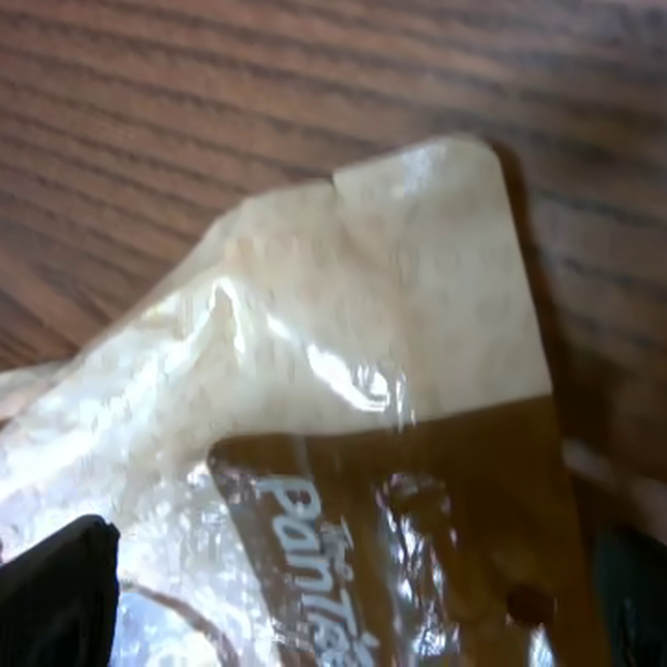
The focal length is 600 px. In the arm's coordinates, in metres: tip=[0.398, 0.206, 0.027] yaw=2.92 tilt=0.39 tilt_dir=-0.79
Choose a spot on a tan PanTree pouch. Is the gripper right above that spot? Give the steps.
Tan PanTree pouch: at (297, 423)
Where the gripper would land: (407, 488)
Gap right in the image ≈ -0.024 m
Gap up in the image ≈ 0.009 m
Image right, in the arm's axes = (cos(yaw), sin(yaw)) = (cos(2.92), sin(2.92)) = (-0.976, 0.220)
Image up, in the arm's axes = (-sin(yaw), cos(yaw)) = (-0.220, -0.976)
Move = gap right · image right + gap up · image up = -0.024 · (-0.976, 0.220) + 0.009 · (-0.220, -0.976) = (0.021, -0.014) m
Target = tip + move = (0.398, 0.206) + (0.021, -0.014) = (0.419, 0.192) m
Length of the move = √(0.021² + (-0.014)²) = 0.025 m
Lined up (within 0.02 m)? 0.025 ≥ 0.02, so no
